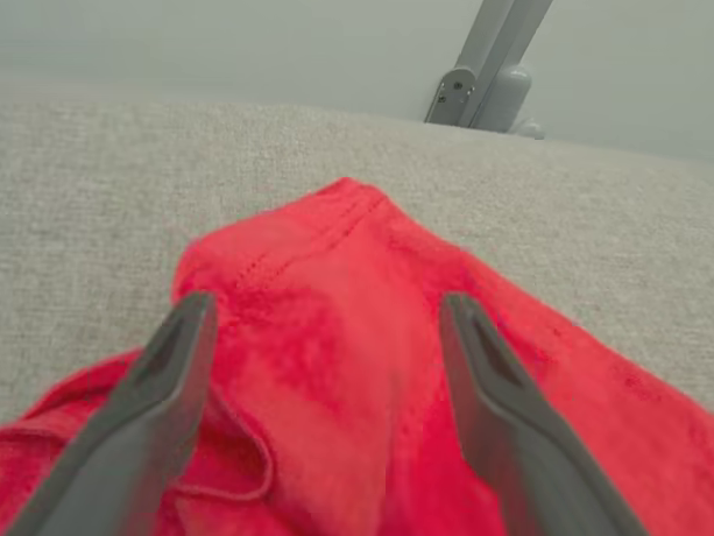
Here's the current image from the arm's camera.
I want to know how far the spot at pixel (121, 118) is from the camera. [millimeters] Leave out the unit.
213
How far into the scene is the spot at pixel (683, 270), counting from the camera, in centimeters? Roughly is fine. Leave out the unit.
24
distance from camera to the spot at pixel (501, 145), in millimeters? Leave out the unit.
276
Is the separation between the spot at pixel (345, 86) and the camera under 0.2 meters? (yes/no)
no
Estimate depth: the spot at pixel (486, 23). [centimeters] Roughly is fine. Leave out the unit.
54
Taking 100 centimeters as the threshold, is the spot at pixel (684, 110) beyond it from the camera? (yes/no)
no
